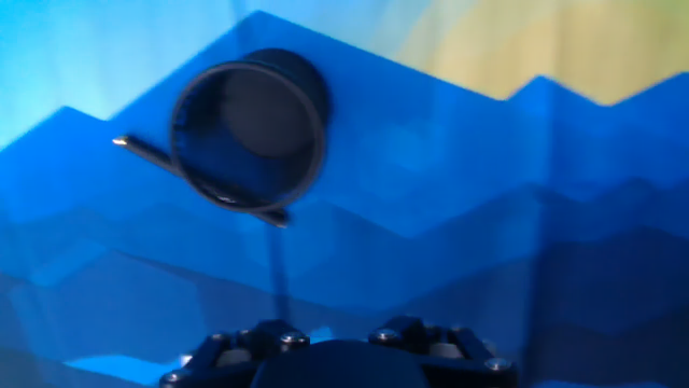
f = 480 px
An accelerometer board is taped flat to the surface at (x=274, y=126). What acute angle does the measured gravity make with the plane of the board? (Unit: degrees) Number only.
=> 89
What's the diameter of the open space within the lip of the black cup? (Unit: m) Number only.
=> 0.08
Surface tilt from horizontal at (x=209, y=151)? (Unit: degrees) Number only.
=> 89
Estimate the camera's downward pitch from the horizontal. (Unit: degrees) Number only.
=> 68
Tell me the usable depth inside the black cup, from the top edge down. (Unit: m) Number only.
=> 0.09
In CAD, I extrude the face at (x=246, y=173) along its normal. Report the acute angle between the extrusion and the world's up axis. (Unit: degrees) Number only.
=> 88
